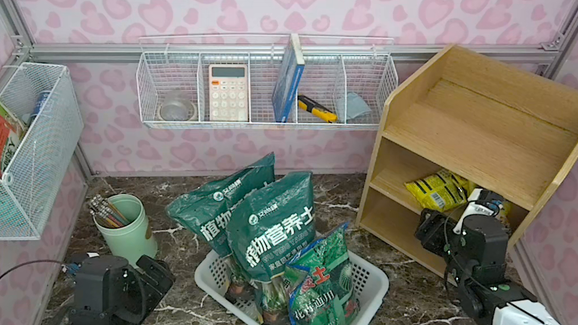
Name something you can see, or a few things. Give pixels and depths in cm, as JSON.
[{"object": "yellow utility knife", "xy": [317, 109], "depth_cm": 98.8}, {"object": "blue book", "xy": [289, 79], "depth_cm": 88.1}, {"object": "white orange calculator", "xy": [228, 83], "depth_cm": 95.5}, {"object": "clear glass bowl", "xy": [169, 111], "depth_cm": 98.4}]
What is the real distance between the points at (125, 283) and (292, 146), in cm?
75.2
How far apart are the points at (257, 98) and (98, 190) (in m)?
0.53
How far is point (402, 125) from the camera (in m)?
0.87
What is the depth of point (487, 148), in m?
0.83
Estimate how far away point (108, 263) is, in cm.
55.3
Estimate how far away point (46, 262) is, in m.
0.62
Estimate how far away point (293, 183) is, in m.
0.78
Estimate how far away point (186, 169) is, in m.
1.26
